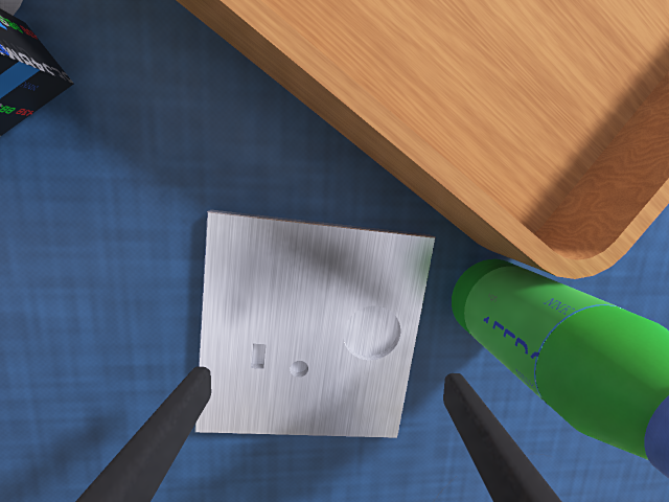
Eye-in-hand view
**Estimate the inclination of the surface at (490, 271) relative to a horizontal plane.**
89°

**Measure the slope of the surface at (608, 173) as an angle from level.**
90°

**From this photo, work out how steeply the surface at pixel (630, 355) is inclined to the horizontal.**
69°

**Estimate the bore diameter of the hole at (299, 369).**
0.4 in

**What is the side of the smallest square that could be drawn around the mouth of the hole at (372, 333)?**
1.2 in

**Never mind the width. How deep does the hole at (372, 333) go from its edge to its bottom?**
0.2 in

